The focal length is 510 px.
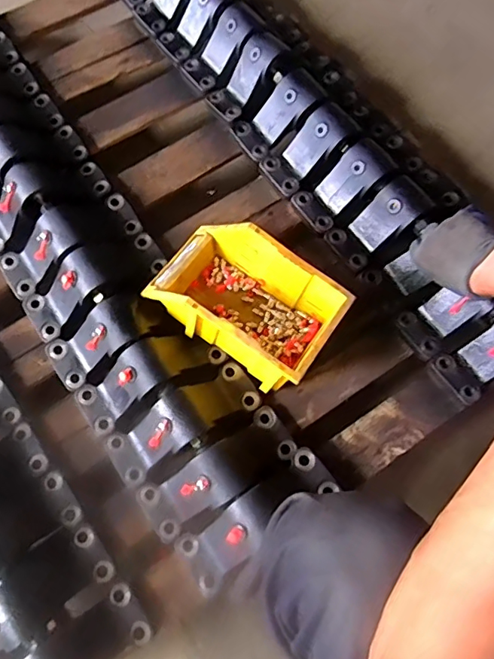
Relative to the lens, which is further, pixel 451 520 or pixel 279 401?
pixel 279 401

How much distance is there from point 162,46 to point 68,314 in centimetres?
55.0

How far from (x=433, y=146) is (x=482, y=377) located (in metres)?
0.527

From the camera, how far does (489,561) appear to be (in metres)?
0.294

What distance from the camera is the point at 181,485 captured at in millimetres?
655

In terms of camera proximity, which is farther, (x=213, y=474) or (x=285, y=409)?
(x=285, y=409)

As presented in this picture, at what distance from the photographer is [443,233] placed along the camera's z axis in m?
0.654

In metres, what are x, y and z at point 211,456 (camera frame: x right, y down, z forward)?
(-0.047, 0.162, 0.638)

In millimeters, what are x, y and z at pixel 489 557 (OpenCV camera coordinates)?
(134, 128, 295)

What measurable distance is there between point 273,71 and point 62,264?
0.468 metres

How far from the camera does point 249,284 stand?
78.0cm

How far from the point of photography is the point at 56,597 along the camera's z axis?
63.8 cm

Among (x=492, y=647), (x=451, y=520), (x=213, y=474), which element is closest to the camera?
(x=492, y=647)

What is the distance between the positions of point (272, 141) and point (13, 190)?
423 millimetres

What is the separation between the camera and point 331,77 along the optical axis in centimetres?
90.3

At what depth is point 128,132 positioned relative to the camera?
86.0cm

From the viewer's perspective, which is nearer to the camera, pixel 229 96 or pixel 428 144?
pixel 229 96

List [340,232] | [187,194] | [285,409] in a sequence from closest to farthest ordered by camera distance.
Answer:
[285,409]
[340,232]
[187,194]

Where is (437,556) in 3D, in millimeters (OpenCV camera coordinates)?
(113, 136, 312)

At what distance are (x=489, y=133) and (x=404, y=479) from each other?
0.754 meters

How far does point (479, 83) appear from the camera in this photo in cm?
113.6

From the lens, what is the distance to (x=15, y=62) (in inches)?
34.79

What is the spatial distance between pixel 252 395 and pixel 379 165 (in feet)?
1.287
